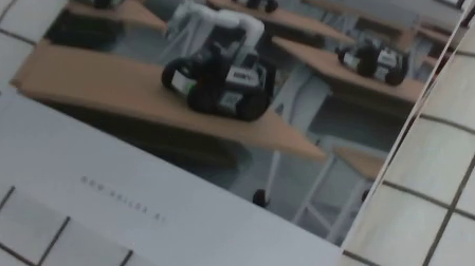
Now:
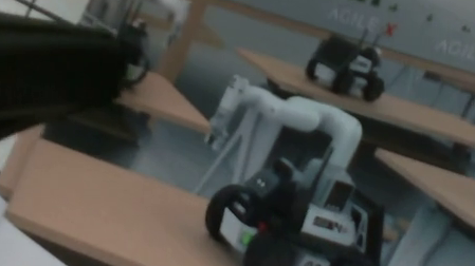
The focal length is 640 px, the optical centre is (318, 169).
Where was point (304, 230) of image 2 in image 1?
[227, 79]
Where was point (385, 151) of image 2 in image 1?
[277, 37]
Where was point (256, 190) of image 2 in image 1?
[196, 60]
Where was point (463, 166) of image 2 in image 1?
[320, 45]
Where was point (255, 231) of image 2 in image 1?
[195, 82]
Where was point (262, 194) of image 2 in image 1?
[201, 62]
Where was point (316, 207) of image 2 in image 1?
[235, 67]
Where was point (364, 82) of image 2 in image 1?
[266, 3]
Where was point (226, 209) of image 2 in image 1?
[176, 71]
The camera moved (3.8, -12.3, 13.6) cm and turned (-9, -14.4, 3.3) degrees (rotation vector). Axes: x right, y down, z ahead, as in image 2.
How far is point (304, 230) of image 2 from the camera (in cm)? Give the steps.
In image 1: (227, 79)
Lens distortion: small
Without the rotation = (227, 79) rotated by (9, 14.4, -3.3) degrees = (380, -26)
Shift in y = -26 - 230 = -256 px
Pixels from centre = -26 - 169 = -195 px
Depth = (focal length * move down - pixels from centre * move ahead) / shift = (640 * (-12.3) - (-195) * 13.6) / (-256) = (-7872 - (-2652)) / (-256) = -5220 / (-256) = 20.4 cm
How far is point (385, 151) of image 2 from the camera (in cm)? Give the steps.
In image 1: (277, 37)
Lens distortion: small
Without the rotation = (277, 37) rotated by (9, 14.4, -3.3) degrees = (430, -78)
Shift in y = -78 - 151 = -229 px
Pixels from centre = -78 - 169 = -247 px
Depth = (focal length * move down - pixels from centre * move ahead) / shift = (640 * (-12.3) - (-247) * 13.6) / (-229) = (-7872 - (-3359.2)) / (-229) = -4512.8 / (-229) = 19.7 cm
